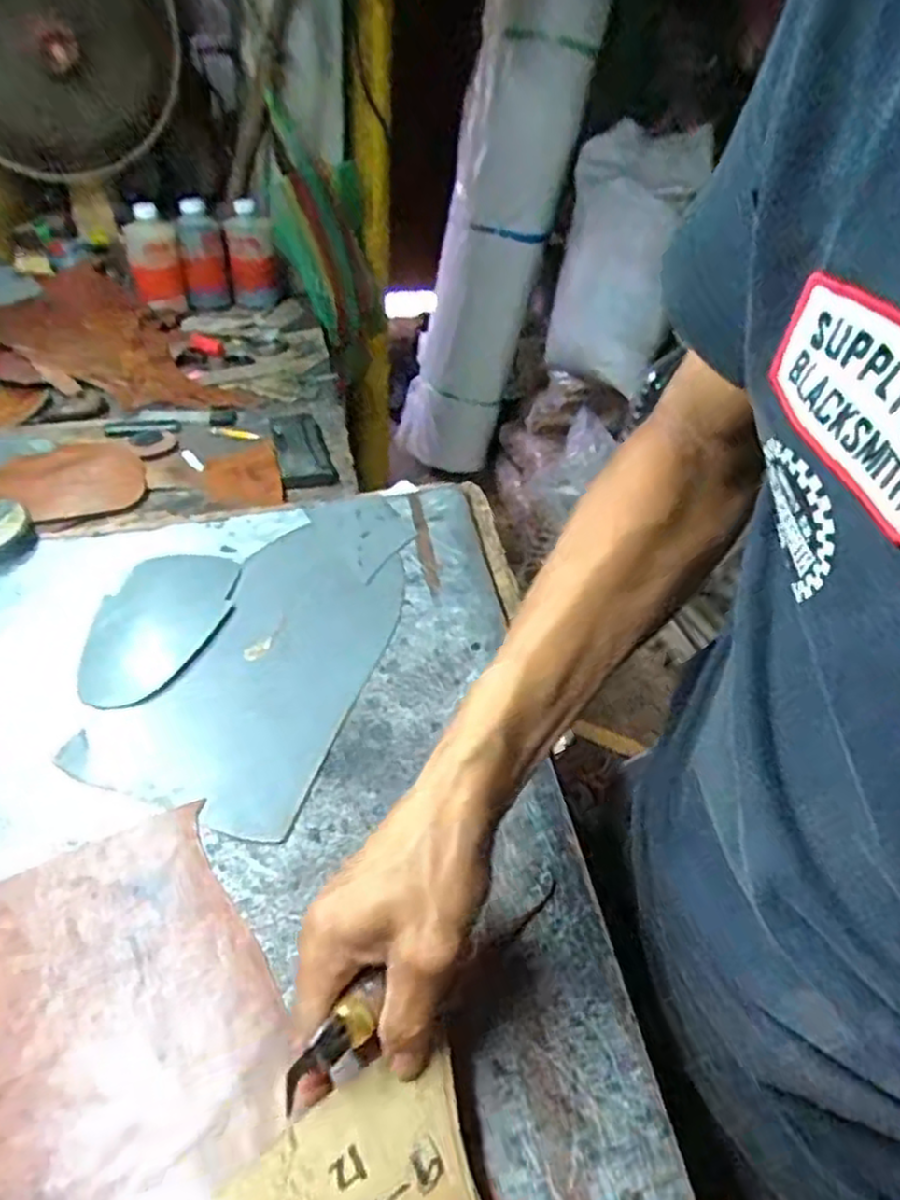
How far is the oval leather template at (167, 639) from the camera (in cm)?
57.7
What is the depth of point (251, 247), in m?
1.156
